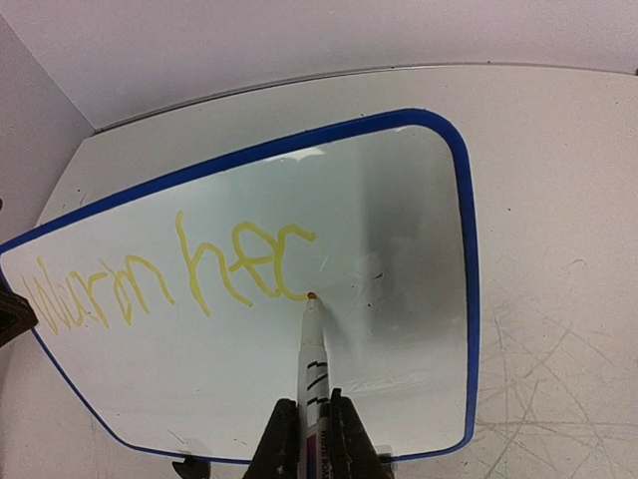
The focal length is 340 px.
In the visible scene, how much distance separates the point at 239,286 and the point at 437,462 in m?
0.196

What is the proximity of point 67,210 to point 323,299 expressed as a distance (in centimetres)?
60.0

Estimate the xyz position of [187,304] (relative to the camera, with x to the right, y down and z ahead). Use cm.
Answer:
(-6.2, 3.3, 16.2)

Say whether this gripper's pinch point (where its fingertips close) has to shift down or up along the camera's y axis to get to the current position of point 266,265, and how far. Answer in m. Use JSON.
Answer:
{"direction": "up", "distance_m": 0.040}

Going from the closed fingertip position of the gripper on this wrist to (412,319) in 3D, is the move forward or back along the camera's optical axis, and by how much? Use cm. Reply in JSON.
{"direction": "forward", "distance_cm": 5.2}

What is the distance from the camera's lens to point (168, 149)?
0.497 m

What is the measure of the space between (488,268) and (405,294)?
17.2 cm

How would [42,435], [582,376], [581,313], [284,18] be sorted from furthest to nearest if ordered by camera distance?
[284,18], [42,435], [581,313], [582,376]

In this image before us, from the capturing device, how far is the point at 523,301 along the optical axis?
0.807ft

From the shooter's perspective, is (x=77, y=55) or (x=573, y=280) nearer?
(x=573, y=280)

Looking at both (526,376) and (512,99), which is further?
(512,99)

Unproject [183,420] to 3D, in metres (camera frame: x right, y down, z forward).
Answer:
(-0.091, 0.128, 0.208)

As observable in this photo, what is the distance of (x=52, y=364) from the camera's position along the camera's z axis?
350 mm

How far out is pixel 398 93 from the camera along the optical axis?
419 mm

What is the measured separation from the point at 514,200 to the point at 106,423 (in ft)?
1.423

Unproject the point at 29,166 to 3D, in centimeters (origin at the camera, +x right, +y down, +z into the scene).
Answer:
(-58.9, -15.2, 53.6)

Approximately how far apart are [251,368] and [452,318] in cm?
10.5

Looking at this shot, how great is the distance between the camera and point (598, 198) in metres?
0.265

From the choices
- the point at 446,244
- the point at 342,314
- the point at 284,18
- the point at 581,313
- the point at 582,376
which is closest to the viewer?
the point at 446,244

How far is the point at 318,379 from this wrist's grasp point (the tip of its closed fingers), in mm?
10

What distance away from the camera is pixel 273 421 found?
0.253 feet

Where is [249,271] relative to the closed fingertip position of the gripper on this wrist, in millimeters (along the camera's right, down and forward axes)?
(-30, -37, 54)

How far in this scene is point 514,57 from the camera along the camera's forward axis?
1.362 ft

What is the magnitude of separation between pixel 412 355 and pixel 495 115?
0.335m

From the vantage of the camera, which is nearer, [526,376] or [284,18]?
[526,376]

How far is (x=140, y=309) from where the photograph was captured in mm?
169

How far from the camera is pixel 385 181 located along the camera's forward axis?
12.2 centimetres
